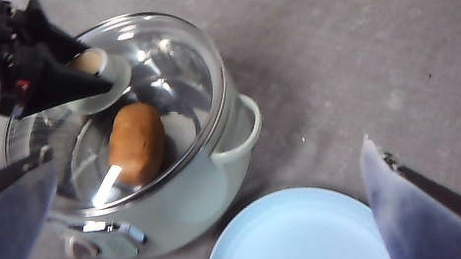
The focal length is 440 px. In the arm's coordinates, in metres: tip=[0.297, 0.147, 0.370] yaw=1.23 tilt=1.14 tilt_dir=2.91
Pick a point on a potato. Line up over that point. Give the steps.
Potato: pixel (134, 141)
Going straight down, the gripper lands: below the picture
Error right in the picture ≈ -0.138 m
Error up in the picture ≈ 0.194 m
Picture right, in the arm's axes = (cos(yaw), sin(yaw)) = (cos(1.23), sin(1.23)) = (0.334, 0.942)
Picture up, in the arm's axes = (-sin(yaw), cos(yaw)) = (-0.942, 0.334)
Move = error right × picture right + error up × picture up = -0.138 × (0.334, 0.942) + 0.194 × (-0.942, 0.334) = (-0.229, -0.065) m
Goal = tip + move = (0.297, 0.147) + (-0.229, -0.065) = (0.068, 0.082) m
Length of the move = √((-0.229)² + (-0.065)²) = 0.238 m
Lined up before the move (within 0.02 m)? 0.238 ≥ 0.02, so no
